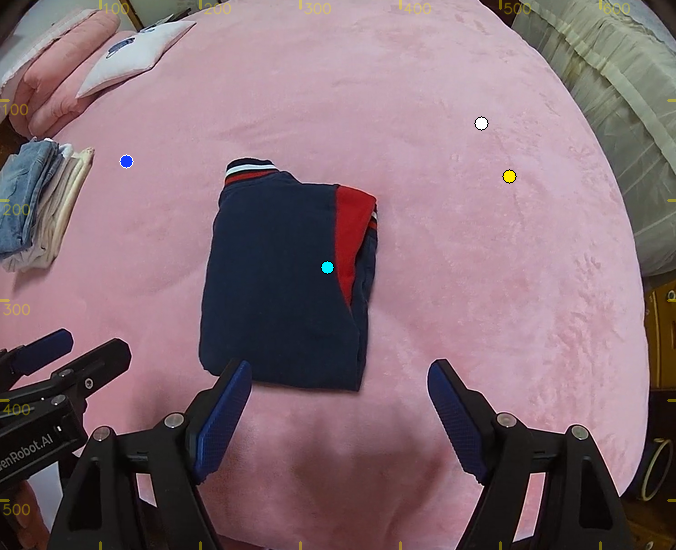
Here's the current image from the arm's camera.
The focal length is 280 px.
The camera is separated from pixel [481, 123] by 7 inches.
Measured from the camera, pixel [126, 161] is 8 inches away.
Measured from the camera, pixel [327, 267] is 5 inches away.
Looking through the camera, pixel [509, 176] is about 7 inches away.
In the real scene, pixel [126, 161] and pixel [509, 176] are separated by 13 inches, point to point.
